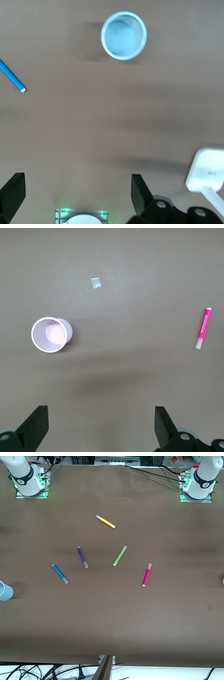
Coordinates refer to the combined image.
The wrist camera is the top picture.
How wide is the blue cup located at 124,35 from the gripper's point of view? 3.8 inches
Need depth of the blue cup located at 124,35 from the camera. 17.5 inches
